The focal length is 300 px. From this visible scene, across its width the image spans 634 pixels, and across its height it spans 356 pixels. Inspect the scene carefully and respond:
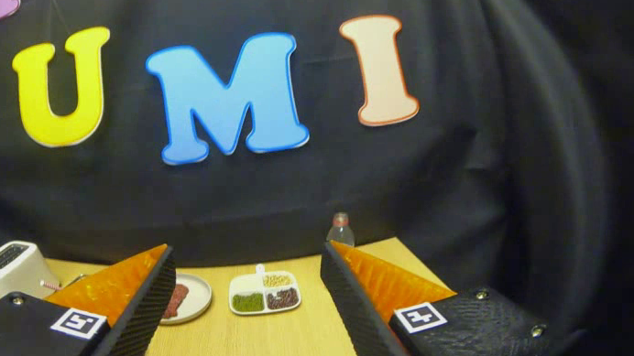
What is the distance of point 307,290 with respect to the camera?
0.638 meters

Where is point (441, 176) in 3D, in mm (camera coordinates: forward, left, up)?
(787, -356, -8)

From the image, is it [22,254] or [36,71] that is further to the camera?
[36,71]

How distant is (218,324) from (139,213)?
366mm

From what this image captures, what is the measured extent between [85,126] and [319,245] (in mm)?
696

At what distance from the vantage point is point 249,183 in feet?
2.215

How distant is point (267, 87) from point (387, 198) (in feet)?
1.460

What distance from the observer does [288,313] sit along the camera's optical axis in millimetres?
565

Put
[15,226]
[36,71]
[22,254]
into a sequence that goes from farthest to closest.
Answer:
[15,226] > [36,71] > [22,254]

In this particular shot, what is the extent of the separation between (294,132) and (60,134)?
1.965 ft

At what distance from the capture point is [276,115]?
2.108 feet

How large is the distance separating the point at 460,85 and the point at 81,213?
1.110m

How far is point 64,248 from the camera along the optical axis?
608 millimetres

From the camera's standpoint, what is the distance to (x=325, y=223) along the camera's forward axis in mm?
755

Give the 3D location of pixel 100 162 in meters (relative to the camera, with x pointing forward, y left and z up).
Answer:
(0.569, 0.517, 0.022)

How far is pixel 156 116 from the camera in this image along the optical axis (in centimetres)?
57.8

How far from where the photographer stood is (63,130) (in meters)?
0.519

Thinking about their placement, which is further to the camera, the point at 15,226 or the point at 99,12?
the point at 15,226

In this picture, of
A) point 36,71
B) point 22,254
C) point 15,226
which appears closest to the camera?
point 22,254

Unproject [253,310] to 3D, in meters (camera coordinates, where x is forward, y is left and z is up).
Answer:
(0.555, 0.112, -0.324)

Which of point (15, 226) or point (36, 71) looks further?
point (15, 226)

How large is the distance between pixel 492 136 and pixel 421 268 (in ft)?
1.487

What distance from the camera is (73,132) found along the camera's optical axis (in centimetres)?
52.8
